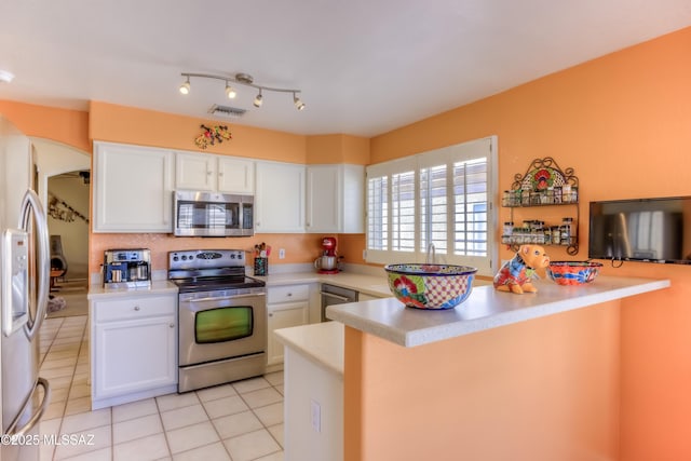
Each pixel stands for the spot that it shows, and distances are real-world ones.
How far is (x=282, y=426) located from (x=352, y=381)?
1.82 metres

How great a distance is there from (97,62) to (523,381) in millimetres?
3025

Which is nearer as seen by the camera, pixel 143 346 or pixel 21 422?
pixel 21 422

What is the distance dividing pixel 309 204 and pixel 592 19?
2.93 meters

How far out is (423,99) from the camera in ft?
9.98

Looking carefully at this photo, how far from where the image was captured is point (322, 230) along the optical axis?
4156mm

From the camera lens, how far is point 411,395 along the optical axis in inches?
49.2

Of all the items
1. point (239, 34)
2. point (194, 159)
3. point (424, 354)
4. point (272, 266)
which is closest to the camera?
point (424, 354)

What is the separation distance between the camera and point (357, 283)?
3539mm

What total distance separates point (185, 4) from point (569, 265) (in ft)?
7.17

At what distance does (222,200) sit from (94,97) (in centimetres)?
130

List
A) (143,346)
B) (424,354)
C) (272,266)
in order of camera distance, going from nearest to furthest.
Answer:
(424,354)
(143,346)
(272,266)

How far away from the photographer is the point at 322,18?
75.2 inches

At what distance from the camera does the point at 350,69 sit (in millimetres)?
2506

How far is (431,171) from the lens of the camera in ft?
11.1

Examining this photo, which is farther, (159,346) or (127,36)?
(159,346)

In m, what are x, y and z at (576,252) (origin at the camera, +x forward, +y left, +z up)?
(2.39, -1.46, -0.14)

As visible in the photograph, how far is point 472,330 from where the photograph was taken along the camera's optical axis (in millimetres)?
1088

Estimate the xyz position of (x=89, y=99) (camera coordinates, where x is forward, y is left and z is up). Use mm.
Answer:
(3096, 2106, 1073)

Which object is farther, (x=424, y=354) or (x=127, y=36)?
(x=127, y=36)

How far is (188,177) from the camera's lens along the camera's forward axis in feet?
11.6

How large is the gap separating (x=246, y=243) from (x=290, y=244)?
1.70 ft

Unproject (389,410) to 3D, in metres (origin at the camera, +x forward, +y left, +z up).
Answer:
(1.19, -0.14, -0.57)
